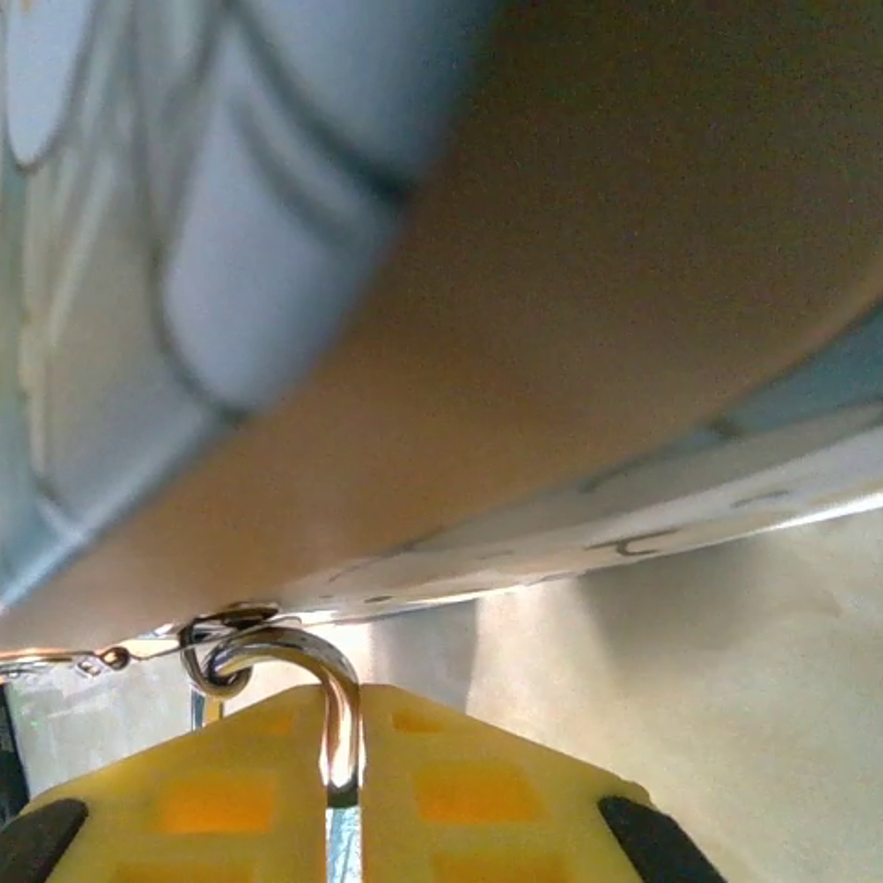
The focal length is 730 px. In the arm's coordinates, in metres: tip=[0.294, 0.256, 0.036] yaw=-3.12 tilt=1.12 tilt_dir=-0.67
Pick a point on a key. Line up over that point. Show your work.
Key: at (341, 714)
Where the gripper would land: (494, 701)
Offset right in the picture ≈ 0.007 m (measured parallel to the ground, though from here the point appears left of the landing spot)
Offset up in the picture ≈ 0.002 m
Picture right, in the arm's axes = (cos(yaw), sin(yaw)) = (cos(-3.12), sin(-3.12)) = (-1.000, -0.022)
Picture up, in the arm's axes = (-sin(yaw), cos(yaw)) = (0.022, -1.000)
Move = offset right · picture right + offset up · picture up = 0.007 · (-1.000, -0.022) + 0.002 · (0.022, -1.000) = (-0.007, -0.002) m
Target = tip + move = (0.294, 0.256) + (-0.007, -0.002) = (0.287, 0.254) m
Length of the move = √((-0.007)² + (-0.002)²) = 0.007 m
Lined up before the move (within 0.02 m)? 0.007 < 0.02, so yes
